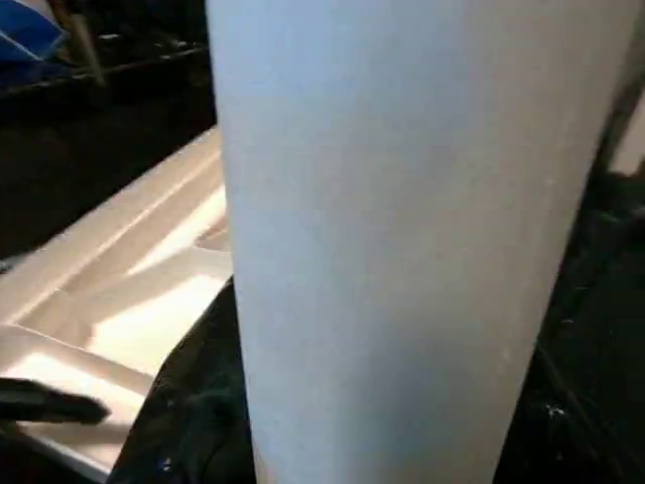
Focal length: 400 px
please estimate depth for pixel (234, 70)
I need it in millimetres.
Roughly 48 mm
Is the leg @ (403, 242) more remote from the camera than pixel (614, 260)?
No
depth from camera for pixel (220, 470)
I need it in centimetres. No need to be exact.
Roughly 6 cm
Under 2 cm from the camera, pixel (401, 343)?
No
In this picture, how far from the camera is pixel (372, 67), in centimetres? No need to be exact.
Roughly 4 cm
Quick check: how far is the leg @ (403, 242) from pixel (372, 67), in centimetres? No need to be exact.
Roughly 2 cm
